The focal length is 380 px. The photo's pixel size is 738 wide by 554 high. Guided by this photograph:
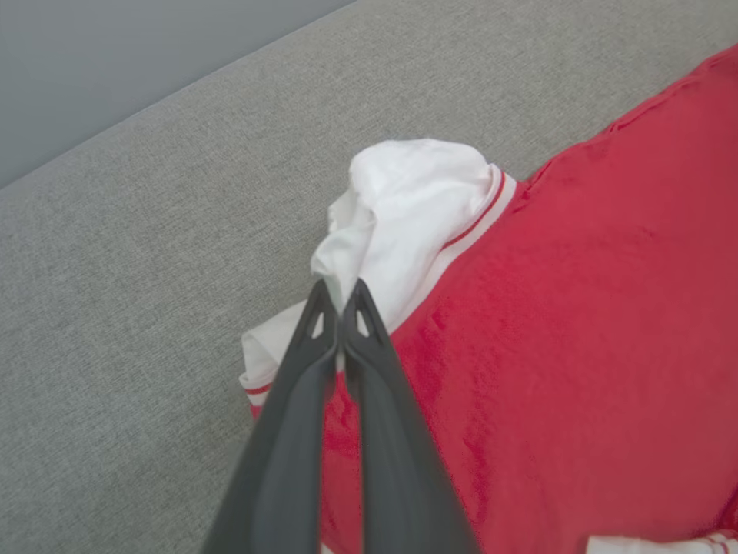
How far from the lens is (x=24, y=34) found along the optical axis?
0.286 m

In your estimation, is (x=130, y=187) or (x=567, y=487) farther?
(x=130, y=187)

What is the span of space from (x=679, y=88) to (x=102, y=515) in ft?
1.300

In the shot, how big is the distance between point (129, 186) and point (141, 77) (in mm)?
274

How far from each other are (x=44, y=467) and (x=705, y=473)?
0.301 meters

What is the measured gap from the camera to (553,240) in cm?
20.4

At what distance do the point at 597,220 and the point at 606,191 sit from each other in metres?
0.020

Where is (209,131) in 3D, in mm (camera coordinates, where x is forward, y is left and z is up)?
(217, 97, 90)

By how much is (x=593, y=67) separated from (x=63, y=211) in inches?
13.55

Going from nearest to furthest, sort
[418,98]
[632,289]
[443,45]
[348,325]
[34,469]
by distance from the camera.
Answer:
1. [348,325]
2. [34,469]
3. [632,289]
4. [418,98]
5. [443,45]

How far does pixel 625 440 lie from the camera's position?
0.182 meters

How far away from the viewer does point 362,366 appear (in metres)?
0.076

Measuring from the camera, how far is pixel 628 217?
0.704 ft

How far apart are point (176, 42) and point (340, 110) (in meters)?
0.287

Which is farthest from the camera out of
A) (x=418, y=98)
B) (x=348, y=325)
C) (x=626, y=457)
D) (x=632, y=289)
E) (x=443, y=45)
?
(x=443, y=45)

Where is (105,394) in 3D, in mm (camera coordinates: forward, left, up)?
(160, 121, -54)

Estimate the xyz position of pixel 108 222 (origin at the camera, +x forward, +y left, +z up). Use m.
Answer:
(0.189, 0.143, 0.030)

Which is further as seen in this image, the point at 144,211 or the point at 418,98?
the point at 418,98

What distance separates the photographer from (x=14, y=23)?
10.80 inches

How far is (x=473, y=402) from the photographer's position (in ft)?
0.575

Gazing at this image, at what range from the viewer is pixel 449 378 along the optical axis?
0.578 ft

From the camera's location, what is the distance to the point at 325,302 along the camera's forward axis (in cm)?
9.1
